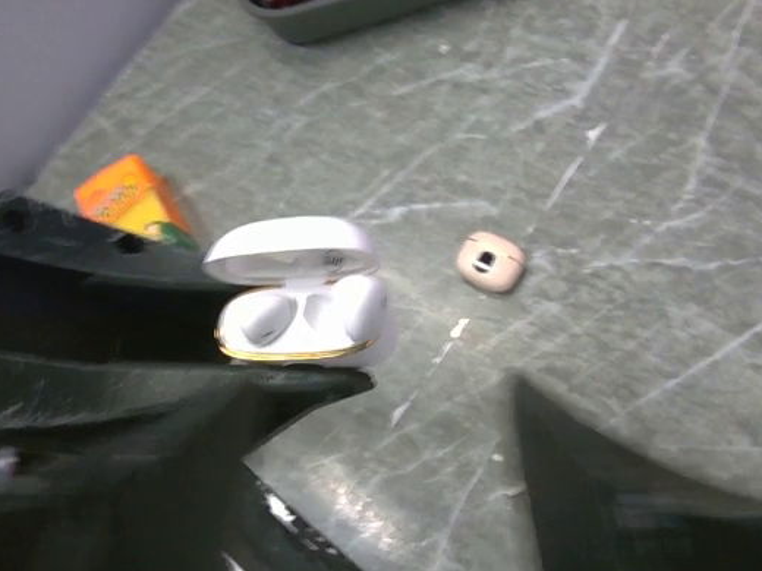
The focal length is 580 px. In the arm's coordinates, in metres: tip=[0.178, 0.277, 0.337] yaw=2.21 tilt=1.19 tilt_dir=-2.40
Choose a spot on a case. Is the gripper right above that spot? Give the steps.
Case: pixel (305, 325)
Where the gripper would land: (496, 458)
Offset right in the picture ≈ -0.026 m
Offset up in the picture ≈ 0.020 m
Picture right, in the arm's axes = (cos(yaw), sin(yaw)) = (cos(2.21), sin(2.21)) = (-0.597, 0.803)
Picture up, in the arm's axes = (-sin(yaw), cos(yaw)) = (-0.803, -0.597)
Move = offset right * picture right + offset up * picture up = -0.026 * (-0.597, 0.803) + 0.020 * (-0.803, -0.597) = (-0.001, -0.033) m
Goal = tip + move = (0.178, 0.277) + (-0.001, -0.033) = (0.177, 0.244) m
Length of the move = sqrt((-0.001)^2 + (-0.033)^2) = 0.033 m
Lined up (within 0.02 m)? 0.033 >= 0.02, so no
